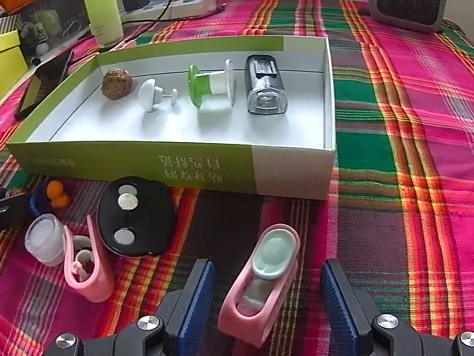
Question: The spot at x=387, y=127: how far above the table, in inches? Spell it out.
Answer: zero inches

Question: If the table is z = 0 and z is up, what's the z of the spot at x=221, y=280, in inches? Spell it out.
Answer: zero inches

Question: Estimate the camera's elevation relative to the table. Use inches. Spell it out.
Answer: five inches

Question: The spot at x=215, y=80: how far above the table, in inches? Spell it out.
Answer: one inch

